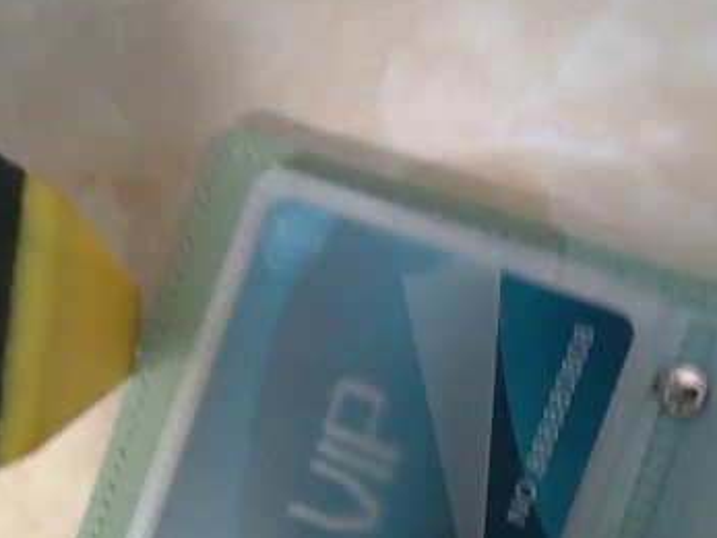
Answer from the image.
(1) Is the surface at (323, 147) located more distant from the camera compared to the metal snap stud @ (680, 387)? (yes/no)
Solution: Yes.
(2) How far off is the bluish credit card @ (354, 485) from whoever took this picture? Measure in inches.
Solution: 4.9 inches.
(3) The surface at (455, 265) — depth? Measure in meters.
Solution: 0.124 meters.
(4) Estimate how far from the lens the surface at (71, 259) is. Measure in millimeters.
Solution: 106 millimeters.
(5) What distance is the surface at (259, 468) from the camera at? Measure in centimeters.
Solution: 12.9 centimeters.
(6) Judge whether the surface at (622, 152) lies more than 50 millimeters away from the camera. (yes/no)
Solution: Yes.
